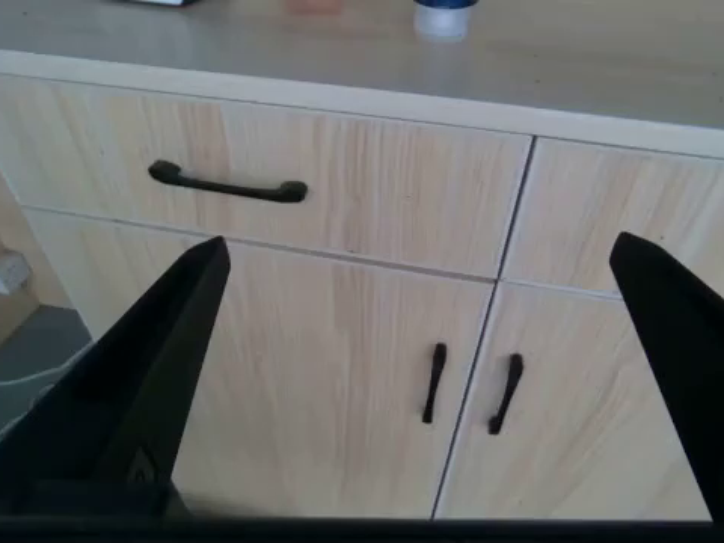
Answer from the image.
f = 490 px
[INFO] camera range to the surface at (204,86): 14 inches
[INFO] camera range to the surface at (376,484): 29 inches
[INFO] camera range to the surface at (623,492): 25 inches
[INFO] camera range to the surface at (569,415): 21 inches
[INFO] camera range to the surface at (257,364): 22 inches
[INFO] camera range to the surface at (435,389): 21 inches
